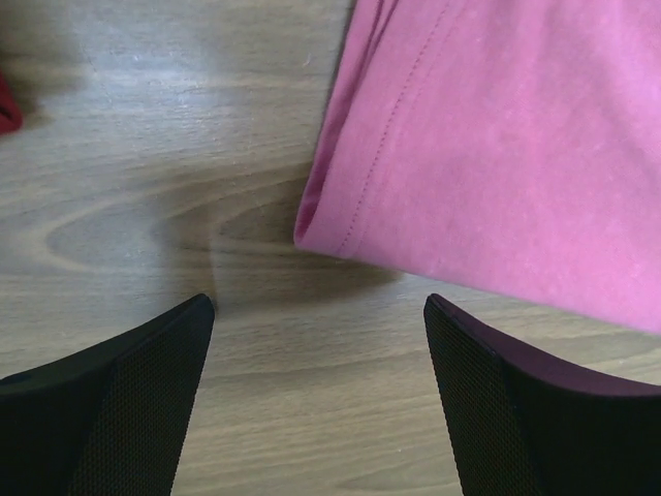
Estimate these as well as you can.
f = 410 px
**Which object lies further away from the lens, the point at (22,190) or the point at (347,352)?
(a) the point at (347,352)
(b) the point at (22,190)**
a

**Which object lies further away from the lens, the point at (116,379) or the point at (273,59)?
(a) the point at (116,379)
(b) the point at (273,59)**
b

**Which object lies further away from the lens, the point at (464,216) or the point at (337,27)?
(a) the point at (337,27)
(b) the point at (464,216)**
b

